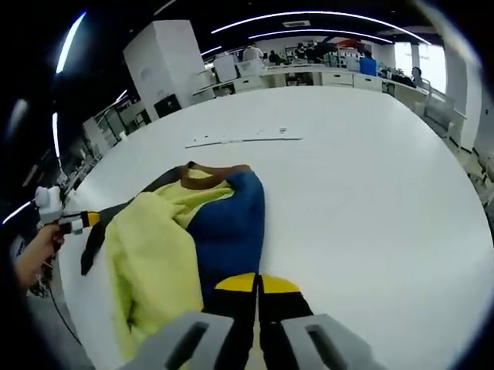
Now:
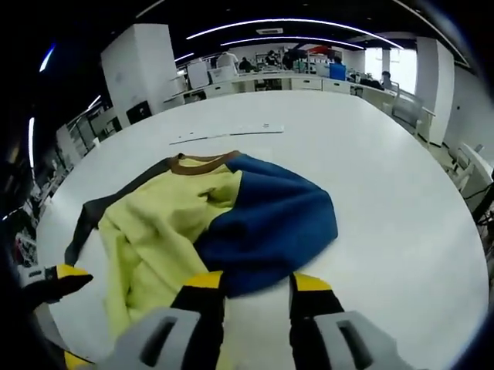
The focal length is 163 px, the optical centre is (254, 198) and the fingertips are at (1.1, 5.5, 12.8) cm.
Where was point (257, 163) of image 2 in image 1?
[255, 182]
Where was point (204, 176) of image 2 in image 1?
[206, 192]
